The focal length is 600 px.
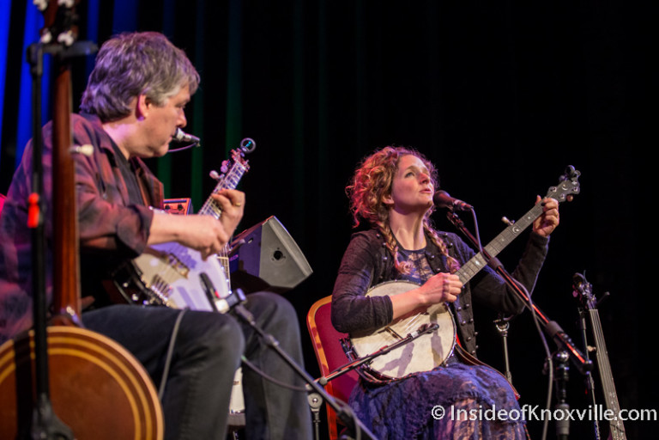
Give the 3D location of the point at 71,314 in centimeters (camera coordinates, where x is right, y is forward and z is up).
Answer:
(-61, 144, -22)

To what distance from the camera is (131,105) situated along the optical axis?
204 cm

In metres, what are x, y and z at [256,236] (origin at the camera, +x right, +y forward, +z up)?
(-0.32, 2.68, -0.07)

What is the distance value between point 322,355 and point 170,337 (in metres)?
1.90

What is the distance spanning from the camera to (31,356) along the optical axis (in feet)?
4.54

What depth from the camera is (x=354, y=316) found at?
299cm

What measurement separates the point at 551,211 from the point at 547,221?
7 centimetres

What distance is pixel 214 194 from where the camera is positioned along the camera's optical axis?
2004mm

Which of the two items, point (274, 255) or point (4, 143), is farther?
point (4, 143)

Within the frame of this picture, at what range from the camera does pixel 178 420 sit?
1.55m

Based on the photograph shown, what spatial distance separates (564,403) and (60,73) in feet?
6.48

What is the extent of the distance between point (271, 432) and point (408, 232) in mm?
1906

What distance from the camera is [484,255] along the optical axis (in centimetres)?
306

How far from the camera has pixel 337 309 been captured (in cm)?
305

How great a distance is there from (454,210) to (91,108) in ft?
6.07

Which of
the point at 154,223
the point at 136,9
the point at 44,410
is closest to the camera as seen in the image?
the point at 44,410

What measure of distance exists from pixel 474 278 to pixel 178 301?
2.17 metres

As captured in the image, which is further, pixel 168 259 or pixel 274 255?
pixel 274 255

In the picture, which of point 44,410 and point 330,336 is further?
point 330,336

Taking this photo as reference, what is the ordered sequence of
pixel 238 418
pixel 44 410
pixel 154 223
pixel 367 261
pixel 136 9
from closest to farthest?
pixel 44 410 → pixel 154 223 → pixel 238 418 → pixel 367 261 → pixel 136 9

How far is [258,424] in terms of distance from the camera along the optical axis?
1782mm

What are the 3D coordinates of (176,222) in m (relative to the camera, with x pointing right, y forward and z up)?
(-0.43, 1.71, -0.01)

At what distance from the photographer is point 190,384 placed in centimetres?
156
